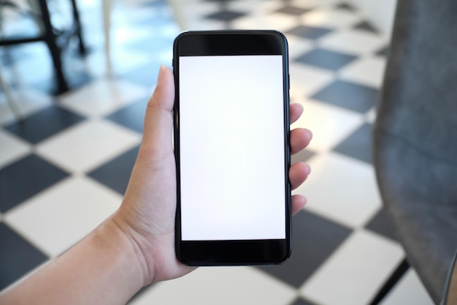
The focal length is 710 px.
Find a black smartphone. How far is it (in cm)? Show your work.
Location: (232, 147)
Endpoints: (230, 31), (234, 263)
Span in pixels = sqrt((234 - 230)^2 + (263 - 31)^2) = 232 px
Physical span: about 15.8 cm
Depth = focal length * physical span / span in pixels = 710 * 15.8 / 232 = 48.4 cm
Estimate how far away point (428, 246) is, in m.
0.538
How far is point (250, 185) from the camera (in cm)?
48.6
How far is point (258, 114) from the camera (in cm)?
48.4
